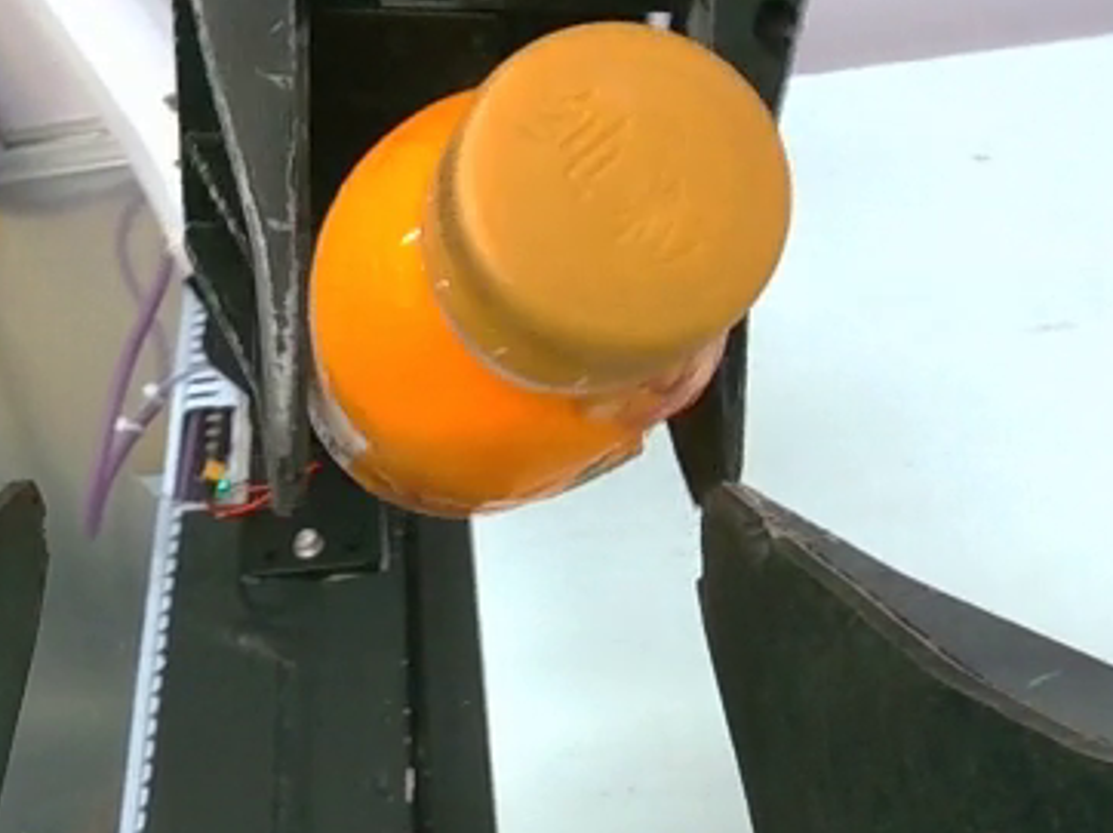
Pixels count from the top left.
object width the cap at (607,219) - 38 mm
